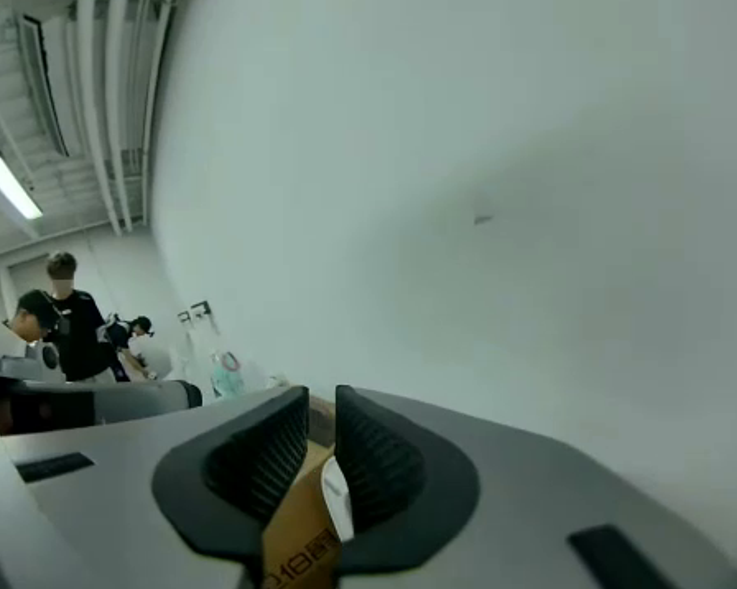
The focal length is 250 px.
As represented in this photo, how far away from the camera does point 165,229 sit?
183.9 centimetres

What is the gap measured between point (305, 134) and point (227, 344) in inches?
57.92

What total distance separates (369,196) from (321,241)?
17.8 cm

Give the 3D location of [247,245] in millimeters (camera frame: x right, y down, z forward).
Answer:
(-443, -175, 832)

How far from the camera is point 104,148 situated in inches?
45.49

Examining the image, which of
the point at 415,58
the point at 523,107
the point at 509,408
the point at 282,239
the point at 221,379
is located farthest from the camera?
the point at 221,379

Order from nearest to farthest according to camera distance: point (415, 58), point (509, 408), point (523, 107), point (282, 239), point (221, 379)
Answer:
point (523, 107)
point (415, 58)
point (509, 408)
point (282, 239)
point (221, 379)

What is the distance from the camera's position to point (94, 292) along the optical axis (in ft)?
7.167

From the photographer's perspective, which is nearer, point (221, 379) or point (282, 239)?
point (282, 239)

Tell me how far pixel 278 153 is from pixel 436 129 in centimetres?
42.6

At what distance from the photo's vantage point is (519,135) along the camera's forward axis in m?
0.267

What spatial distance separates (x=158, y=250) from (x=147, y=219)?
0.537 meters

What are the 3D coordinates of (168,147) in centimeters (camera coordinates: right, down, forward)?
(-129.6, -96.6, 113.3)

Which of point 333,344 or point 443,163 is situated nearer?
point 443,163

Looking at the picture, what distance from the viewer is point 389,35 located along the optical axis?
0.290 m

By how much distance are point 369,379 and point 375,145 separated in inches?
21.13

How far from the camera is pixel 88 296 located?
3.980 ft

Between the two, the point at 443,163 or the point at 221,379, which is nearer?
the point at 443,163

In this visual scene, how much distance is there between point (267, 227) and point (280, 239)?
0.076 meters

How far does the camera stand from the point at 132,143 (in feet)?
4.316

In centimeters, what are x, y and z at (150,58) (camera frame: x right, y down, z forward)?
(-127.8, -144.8, 74.3)

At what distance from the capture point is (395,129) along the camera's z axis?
36.4 centimetres

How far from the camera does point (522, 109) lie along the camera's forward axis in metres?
0.250
